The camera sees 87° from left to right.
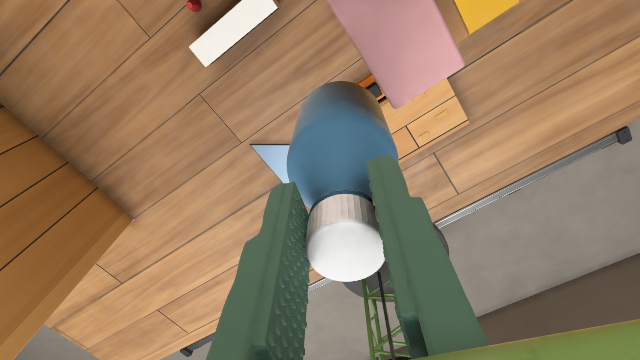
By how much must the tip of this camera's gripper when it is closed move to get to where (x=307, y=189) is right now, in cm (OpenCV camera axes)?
(-1.3, 0.5, 0.2)

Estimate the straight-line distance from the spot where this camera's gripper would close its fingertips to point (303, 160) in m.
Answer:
0.018

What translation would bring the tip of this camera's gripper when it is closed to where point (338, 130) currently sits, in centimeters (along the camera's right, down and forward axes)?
(0.1, -2.1, 0.3)

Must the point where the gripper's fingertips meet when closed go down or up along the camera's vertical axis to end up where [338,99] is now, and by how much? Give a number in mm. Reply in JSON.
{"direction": "up", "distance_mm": 40}

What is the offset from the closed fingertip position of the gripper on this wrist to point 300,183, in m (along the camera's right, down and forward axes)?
(-0.016, 0.003, 0.008)

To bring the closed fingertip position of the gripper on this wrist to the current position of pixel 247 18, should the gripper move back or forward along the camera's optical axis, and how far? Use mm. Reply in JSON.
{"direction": "forward", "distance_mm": 436}

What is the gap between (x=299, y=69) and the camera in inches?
26.35

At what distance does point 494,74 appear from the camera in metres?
0.665

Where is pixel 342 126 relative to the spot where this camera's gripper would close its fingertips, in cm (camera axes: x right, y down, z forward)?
(0.3, -2.3, 0.4)

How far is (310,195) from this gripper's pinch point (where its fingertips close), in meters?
0.014

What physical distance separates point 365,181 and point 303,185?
2.9 cm

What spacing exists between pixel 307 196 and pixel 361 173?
1.06 inches

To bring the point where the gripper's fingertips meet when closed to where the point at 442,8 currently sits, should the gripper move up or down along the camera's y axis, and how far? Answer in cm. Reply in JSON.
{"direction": "up", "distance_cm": 8.4}

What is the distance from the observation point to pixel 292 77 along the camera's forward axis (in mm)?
677

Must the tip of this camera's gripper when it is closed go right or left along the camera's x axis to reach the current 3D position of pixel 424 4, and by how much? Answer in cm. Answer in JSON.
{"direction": "right", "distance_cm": 3.5}

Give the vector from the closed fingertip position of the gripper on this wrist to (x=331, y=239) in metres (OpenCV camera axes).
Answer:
(-0.004, 0.021, -0.034)

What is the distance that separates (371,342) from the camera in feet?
4.082

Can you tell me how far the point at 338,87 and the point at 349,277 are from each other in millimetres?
117

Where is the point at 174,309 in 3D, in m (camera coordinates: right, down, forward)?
(-0.432, 0.385, 1.013)

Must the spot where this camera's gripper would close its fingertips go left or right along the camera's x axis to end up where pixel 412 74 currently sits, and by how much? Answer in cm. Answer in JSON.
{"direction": "right", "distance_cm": 3.4}
